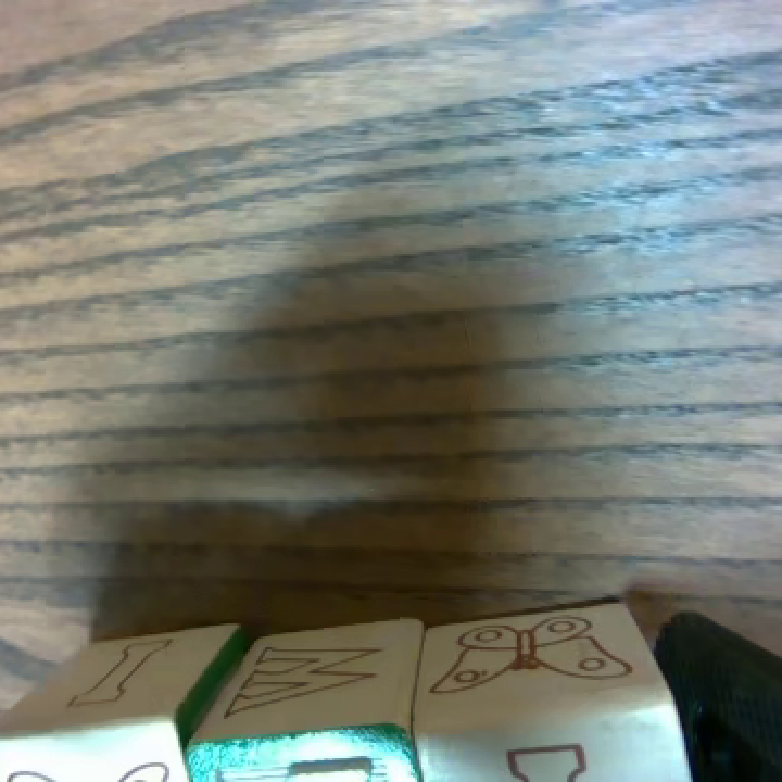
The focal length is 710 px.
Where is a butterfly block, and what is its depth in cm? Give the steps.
Pixel: (544, 696)
Opposite edges: (418, 692), (667, 692)
Size in the image = 667 − 418 = 249 px
True size ≈ 2.8 cm
Depth = focal length × true size / size in the image = 710 × 2.8 / 249 = 8.0 cm
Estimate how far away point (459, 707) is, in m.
0.08
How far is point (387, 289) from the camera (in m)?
0.11
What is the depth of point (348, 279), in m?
0.11
